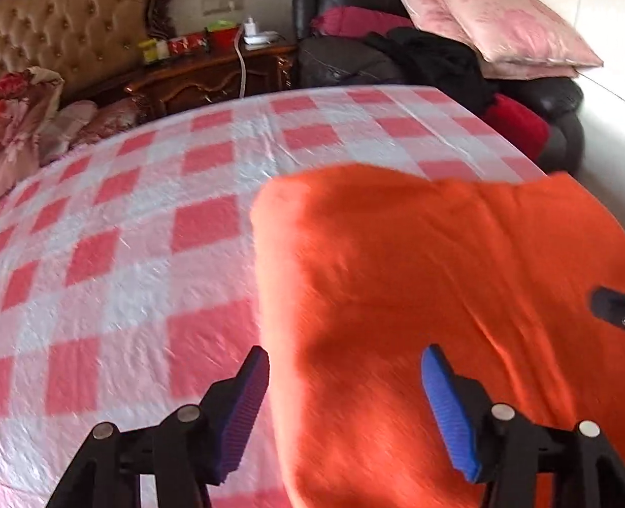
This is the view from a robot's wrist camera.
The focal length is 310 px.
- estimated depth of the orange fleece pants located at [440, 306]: 150 millimetres.
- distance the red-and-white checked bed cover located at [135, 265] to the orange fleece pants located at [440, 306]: 220 millimetres.
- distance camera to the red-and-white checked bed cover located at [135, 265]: 223 millimetres.
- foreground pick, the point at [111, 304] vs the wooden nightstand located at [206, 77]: The point at [111, 304].
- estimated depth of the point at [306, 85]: 840 millimetres.
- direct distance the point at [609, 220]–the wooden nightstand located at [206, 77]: 1048 millimetres.
